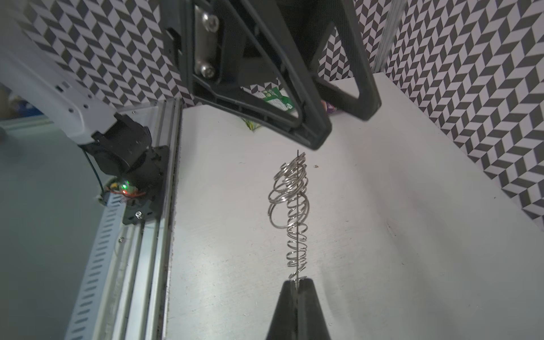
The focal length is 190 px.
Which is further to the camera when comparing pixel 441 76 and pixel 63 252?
pixel 441 76

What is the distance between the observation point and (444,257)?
33.8cm

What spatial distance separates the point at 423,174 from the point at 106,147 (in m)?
0.63

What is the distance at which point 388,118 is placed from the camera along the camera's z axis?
0.56m

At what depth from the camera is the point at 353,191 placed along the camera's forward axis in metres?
0.42

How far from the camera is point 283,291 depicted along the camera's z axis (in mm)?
83

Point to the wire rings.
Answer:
[294, 206]

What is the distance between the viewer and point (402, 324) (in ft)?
0.94

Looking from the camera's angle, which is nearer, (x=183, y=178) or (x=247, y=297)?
(x=247, y=297)

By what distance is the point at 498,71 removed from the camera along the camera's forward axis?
376mm

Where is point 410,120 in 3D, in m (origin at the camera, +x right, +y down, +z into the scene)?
(0.353, -0.156, 0.548)

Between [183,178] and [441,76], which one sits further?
[441,76]

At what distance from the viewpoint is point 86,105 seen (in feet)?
0.97

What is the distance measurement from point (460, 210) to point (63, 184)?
867mm

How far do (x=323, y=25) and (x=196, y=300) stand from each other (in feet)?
1.23

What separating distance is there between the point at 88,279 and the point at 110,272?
3.4cm

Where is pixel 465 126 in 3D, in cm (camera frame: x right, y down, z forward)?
(42.5, -11.8, 45.3)

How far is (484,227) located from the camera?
368mm
